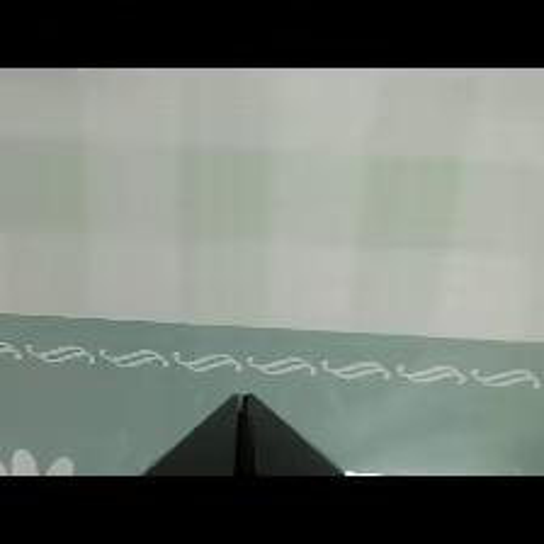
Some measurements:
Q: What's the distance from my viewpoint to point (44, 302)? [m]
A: ~0.273 meters.
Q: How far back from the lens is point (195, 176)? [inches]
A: ~9.9 inches.
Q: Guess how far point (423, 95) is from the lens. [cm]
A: ~23.9 centimeters.
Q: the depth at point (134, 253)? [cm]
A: ~26.4 centimeters.
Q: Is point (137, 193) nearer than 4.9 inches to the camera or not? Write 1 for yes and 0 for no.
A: 0
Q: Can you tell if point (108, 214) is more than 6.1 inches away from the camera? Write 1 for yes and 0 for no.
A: 1
